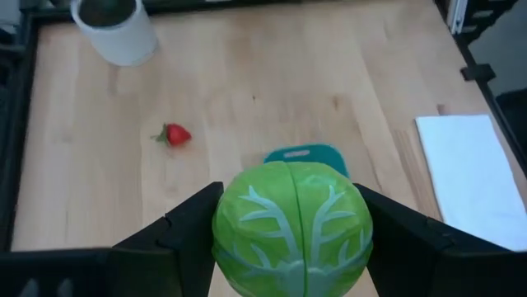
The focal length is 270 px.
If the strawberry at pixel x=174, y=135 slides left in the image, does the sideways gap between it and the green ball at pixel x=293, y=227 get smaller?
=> no
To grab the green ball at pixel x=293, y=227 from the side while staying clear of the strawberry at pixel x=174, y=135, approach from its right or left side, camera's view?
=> right
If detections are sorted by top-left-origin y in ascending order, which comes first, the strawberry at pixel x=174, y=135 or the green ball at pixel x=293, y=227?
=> the strawberry
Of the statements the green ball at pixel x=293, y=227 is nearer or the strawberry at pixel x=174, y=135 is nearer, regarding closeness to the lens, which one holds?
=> the green ball is nearer
